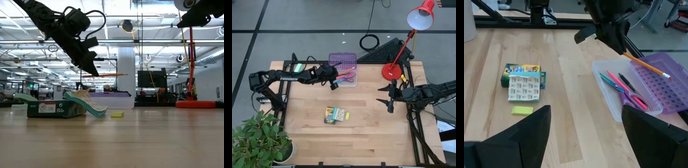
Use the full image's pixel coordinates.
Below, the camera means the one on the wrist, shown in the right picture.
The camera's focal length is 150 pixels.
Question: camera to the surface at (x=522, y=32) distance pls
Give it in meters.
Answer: 0.609 meters

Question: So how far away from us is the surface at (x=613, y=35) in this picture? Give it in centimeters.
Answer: 35.9 centimeters

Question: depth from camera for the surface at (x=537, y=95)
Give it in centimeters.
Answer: 38.0 centimeters

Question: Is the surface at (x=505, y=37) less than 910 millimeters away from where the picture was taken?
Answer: Yes

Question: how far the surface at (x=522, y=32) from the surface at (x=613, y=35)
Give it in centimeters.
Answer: 40.5 centimeters

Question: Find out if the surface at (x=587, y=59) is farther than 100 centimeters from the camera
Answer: No

